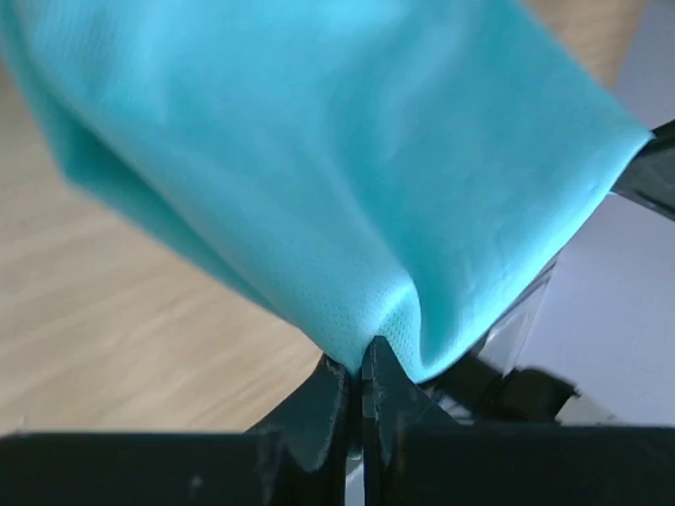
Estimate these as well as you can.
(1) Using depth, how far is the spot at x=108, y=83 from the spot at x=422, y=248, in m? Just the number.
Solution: 0.100
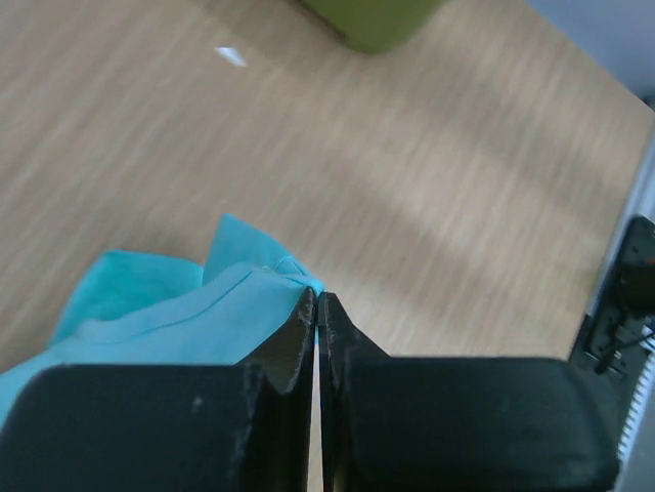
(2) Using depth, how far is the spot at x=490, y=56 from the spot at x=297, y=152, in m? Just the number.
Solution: 0.286
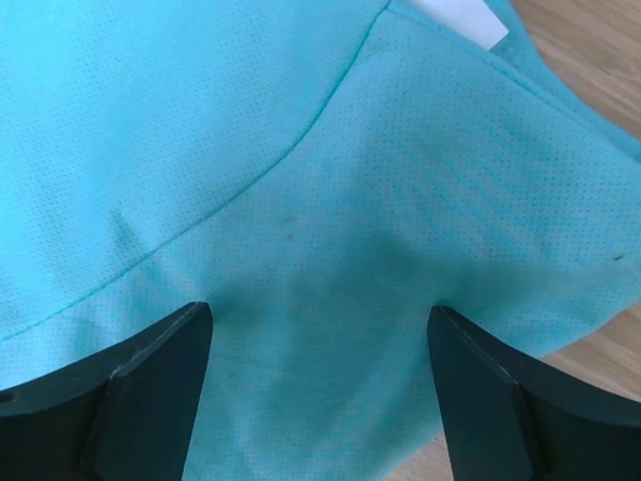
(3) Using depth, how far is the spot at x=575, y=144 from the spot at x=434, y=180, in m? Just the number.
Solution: 0.039
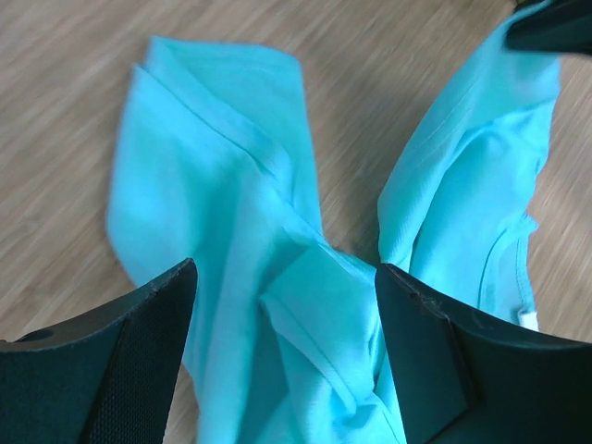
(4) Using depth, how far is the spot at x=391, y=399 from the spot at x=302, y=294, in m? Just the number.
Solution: 0.091
